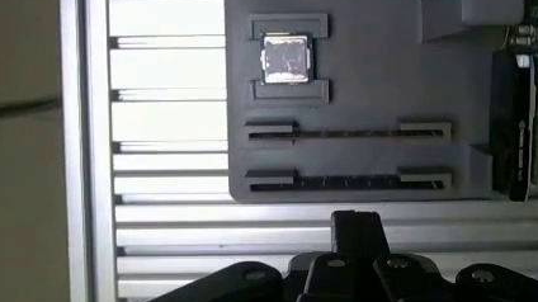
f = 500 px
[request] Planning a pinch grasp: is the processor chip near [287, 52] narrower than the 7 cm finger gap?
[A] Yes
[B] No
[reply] A
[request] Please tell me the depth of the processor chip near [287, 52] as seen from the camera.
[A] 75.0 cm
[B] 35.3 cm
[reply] B
